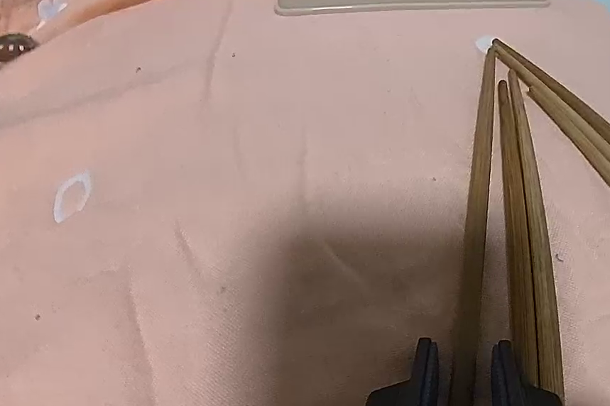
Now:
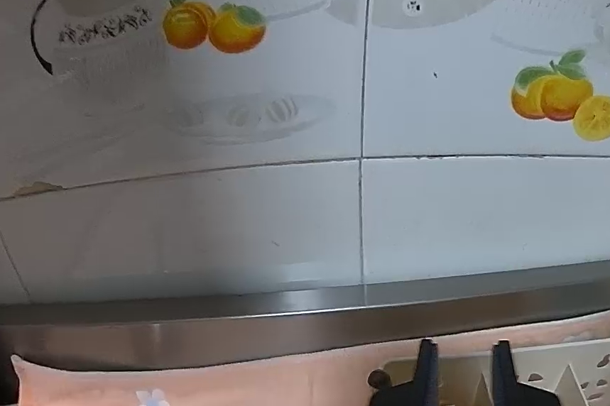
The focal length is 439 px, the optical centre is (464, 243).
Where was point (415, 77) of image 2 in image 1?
out of view
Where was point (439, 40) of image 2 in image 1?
out of view
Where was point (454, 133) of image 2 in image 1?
out of view
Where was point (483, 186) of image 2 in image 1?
out of view
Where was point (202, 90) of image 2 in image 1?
out of view
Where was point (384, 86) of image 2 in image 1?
out of view
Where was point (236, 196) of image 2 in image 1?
out of view
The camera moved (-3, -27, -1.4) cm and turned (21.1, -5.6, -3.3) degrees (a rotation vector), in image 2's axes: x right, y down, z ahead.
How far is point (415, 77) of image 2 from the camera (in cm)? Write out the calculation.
Match in image 1: out of view, so can't triangulate
Depth by eye ~ 25.8 cm
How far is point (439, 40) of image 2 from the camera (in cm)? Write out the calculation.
Match in image 1: out of view, so can't triangulate
Depth by eye ~ 24.7 cm
